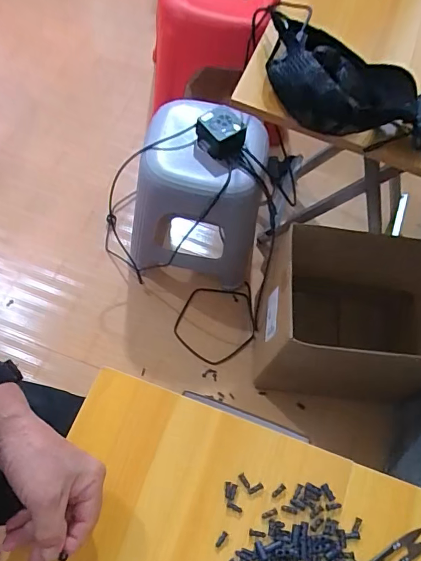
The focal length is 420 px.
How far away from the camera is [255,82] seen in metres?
0.769

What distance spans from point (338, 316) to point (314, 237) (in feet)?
0.802

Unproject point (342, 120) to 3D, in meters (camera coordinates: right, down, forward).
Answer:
(0.195, -0.226, 0.702)

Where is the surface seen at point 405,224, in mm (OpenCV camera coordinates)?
(612, -154, 1421)

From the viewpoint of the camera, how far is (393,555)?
380 mm

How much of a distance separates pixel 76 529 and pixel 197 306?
0.812 metres

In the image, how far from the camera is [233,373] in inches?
39.60

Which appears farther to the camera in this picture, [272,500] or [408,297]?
[408,297]

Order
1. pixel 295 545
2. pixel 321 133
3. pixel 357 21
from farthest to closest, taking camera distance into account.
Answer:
1. pixel 357 21
2. pixel 321 133
3. pixel 295 545

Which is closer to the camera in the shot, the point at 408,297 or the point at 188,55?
the point at 408,297

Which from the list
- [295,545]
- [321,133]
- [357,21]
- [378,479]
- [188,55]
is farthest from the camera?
[188,55]

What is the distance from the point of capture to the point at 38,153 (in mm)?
1397

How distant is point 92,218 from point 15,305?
337mm

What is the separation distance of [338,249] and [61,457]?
824 millimetres

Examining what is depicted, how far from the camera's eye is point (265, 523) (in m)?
0.383

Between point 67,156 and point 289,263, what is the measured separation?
847 millimetres

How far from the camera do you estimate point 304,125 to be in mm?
754

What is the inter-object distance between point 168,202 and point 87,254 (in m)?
0.302

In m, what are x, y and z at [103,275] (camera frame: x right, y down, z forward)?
(-0.291, -0.001, 1.139)

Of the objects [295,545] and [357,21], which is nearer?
[295,545]

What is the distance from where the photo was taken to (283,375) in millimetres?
1006

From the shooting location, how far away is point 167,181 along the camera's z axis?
3.291 feet

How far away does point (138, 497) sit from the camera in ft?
1.280
